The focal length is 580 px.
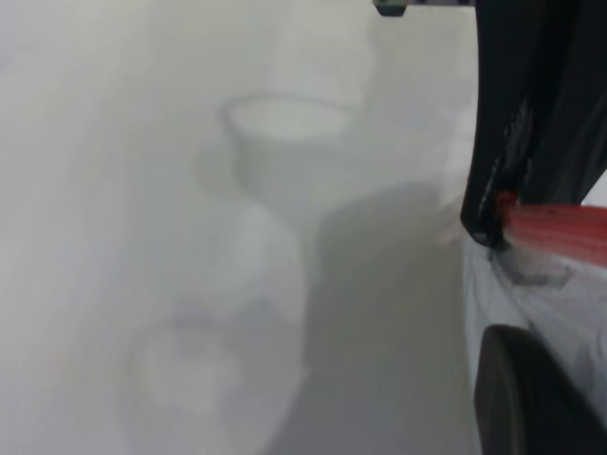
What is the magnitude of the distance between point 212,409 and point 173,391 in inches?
0.78

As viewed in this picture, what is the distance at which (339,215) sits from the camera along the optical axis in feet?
1.079

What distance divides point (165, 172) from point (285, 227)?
0.072 m

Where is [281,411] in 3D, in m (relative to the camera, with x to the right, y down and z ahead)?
(-0.013, 0.082, 0.270)

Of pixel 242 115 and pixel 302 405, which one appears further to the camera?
pixel 242 115

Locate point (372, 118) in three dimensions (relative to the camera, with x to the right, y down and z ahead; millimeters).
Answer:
(39, -74, 367)

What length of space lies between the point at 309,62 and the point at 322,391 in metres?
0.212

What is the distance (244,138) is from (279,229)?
0.062 meters

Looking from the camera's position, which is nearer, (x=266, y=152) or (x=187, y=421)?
(x=187, y=421)

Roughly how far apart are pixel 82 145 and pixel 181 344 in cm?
12.3

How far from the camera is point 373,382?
0.938ft

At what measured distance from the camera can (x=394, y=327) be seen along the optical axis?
0.303 meters

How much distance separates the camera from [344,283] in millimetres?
310

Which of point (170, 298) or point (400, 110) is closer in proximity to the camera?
point (170, 298)

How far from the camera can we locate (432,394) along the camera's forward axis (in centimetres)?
28.9

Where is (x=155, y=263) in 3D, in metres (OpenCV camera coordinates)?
(-0.078, 0.014, 0.294)

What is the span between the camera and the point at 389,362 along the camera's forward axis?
29.3cm

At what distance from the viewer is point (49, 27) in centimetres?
34.5

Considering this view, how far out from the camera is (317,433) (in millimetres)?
268

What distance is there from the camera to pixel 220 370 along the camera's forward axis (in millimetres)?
275

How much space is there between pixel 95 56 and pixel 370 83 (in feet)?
0.555
